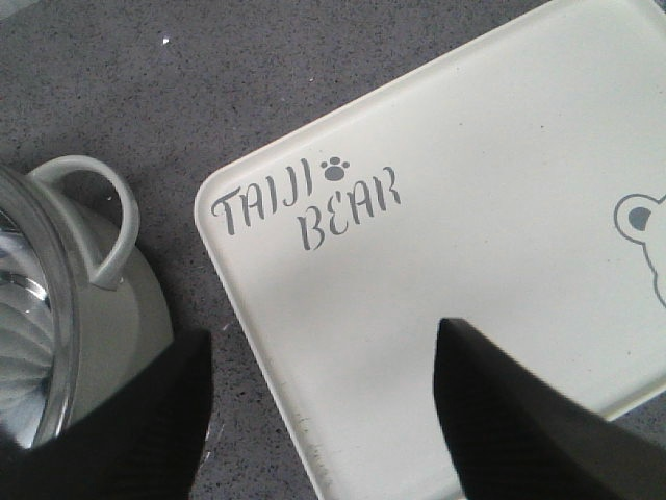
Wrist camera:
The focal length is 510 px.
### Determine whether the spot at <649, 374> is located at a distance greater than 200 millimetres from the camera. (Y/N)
Y

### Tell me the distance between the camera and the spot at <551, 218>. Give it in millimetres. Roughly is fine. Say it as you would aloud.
Three hundred fifty-eight millimetres

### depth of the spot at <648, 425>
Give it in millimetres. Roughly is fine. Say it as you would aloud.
Three hundred fifteen millimetres

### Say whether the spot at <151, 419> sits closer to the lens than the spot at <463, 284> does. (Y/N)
Y

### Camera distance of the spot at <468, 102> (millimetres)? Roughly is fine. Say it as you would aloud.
Three hundred eighty-nine millimetres

